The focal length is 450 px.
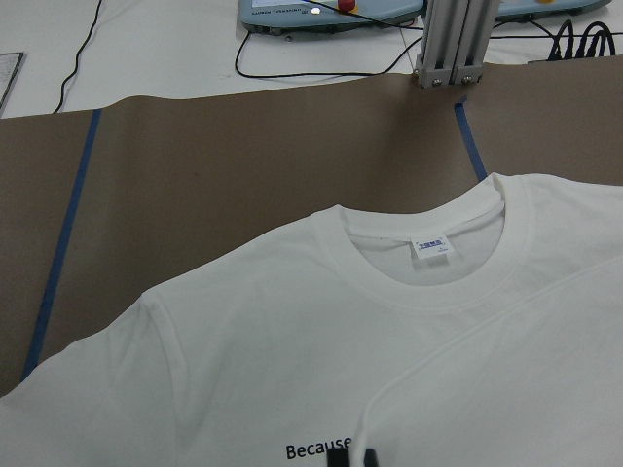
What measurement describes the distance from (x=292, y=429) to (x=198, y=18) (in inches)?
28.43

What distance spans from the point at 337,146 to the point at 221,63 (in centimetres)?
35.6

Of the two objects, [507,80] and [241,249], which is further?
[507,80]

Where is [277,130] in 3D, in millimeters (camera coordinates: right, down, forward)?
(-37, -108, 480)

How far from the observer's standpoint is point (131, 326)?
36.4 cm

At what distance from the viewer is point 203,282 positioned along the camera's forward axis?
0.38 m

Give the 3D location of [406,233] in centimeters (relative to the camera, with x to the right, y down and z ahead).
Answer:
(8.3, 0.1, 39.7)

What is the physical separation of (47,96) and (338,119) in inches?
19.74

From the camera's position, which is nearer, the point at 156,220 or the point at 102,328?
the point at 102,328

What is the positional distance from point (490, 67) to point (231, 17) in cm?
47.8

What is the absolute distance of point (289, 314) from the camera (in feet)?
1.19

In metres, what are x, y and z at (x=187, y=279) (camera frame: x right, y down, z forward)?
(-0.107, 0.041, 0.385)

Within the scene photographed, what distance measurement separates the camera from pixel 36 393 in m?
0.34

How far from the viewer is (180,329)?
1.183 ft

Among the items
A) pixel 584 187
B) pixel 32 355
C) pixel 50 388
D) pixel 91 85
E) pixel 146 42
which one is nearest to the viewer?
pixel 50 388

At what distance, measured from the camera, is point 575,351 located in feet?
1.08

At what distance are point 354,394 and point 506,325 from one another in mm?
128

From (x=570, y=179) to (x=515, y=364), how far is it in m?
0.20

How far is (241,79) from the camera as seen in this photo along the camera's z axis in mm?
694

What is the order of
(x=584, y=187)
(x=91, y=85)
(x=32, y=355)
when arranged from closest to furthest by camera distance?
1. (x=32, y=355)
2. (x=584, y=187)
3. (x=91, y=85)

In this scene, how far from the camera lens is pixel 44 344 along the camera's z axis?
1.195ft

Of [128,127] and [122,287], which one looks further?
[128,127]

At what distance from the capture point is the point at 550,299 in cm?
35.3
